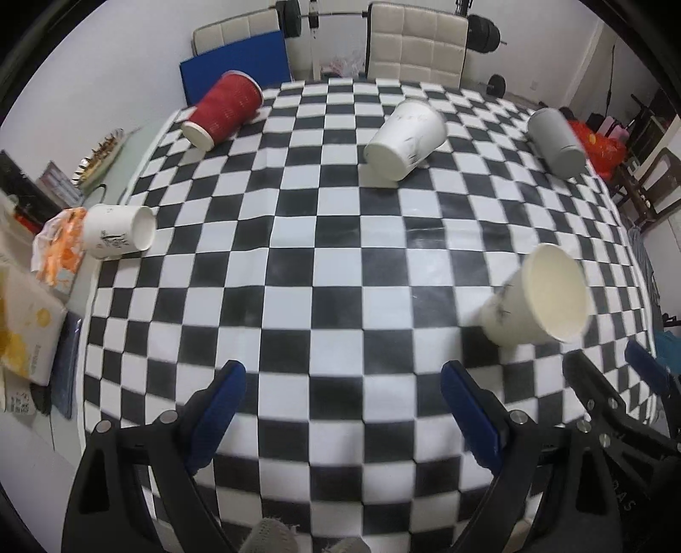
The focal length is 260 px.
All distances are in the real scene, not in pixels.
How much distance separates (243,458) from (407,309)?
0.20 metres

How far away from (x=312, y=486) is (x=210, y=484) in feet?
0.32

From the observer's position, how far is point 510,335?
176 mm

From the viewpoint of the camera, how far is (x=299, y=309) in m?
0.23

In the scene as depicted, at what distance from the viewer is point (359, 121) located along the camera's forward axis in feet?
1.05

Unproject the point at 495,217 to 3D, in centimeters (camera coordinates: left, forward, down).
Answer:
(-18.0, 26.1, -8.3)

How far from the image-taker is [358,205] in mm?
266

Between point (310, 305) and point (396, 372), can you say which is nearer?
point (396, 372)

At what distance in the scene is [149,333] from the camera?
0.22 m

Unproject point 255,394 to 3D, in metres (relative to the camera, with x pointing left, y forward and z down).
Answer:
(0.074, 0.202, 0.090)

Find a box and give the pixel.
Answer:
(25, 319)

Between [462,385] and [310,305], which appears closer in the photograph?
[462,385]

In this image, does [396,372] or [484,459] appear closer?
[484,459]

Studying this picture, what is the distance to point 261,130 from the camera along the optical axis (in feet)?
1.05

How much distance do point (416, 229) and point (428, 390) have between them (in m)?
0.16

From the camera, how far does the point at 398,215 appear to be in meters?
0.26

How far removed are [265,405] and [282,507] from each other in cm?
10.0

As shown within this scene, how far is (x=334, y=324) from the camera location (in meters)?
0.22
